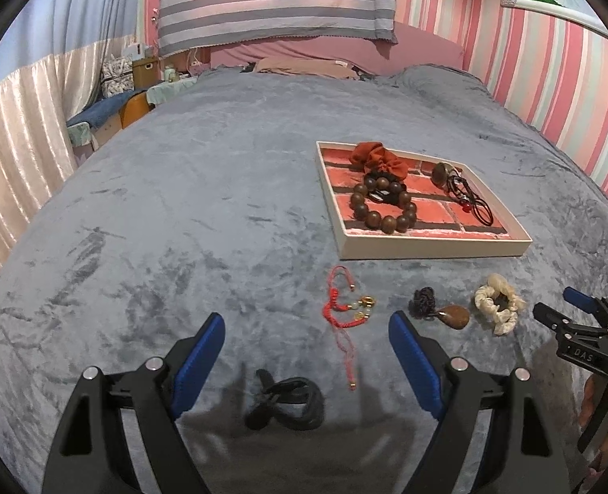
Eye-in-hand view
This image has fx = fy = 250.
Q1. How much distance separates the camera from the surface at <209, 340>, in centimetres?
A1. It's 9.6 cm away.

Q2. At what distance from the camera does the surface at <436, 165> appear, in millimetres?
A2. 399 mm or so.

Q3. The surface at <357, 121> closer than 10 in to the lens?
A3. no

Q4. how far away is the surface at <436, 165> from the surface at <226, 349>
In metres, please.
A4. Around 0.447 m.

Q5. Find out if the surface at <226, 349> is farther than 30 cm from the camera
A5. no

